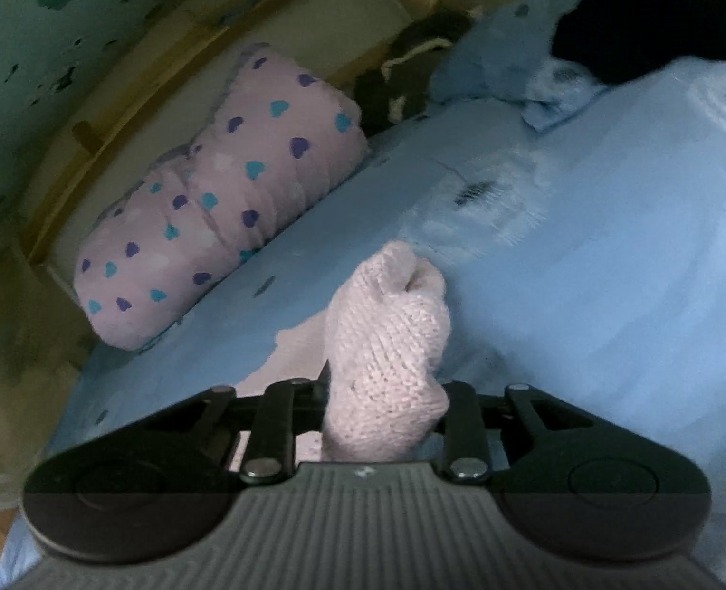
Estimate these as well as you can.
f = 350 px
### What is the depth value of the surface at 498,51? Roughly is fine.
513 millimetres

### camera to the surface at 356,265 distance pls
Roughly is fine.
378 millimetres

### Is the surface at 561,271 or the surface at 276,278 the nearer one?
the surface at 561,271

